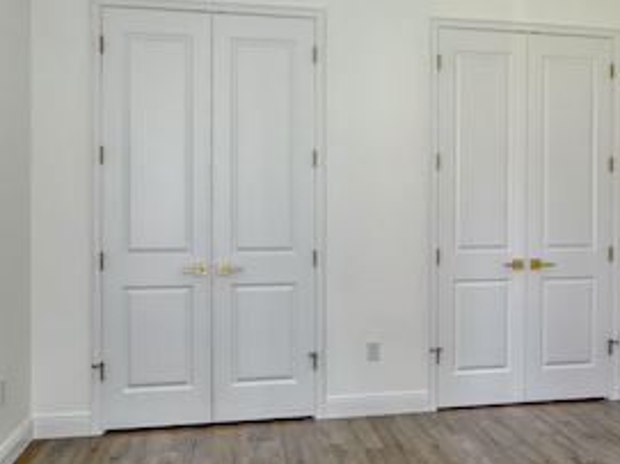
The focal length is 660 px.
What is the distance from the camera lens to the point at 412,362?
3960 millimetres

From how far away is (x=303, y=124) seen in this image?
387cm

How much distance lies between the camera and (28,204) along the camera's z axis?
12.2ft

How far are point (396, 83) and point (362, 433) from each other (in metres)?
2.03

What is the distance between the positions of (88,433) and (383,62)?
2639 millimetres

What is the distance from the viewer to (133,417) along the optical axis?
3.88 meters

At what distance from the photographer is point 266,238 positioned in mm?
3883

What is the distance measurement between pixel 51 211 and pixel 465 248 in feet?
7.63

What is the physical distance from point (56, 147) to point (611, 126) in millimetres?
3297

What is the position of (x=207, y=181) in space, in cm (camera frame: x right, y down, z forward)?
(-54, -29, 384)

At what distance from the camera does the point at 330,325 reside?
3.91 m

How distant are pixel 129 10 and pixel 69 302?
162 cm

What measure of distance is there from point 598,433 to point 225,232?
7.82 feet

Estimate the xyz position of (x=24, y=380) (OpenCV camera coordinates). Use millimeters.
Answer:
(-1416, 754, 3689)

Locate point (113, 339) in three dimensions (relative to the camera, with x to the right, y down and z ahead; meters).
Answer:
(-1.03, 0.58, 3.86)

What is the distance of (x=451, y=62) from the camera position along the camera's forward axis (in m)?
3.91

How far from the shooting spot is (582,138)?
3.99 metres

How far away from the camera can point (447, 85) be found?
12.8 ft
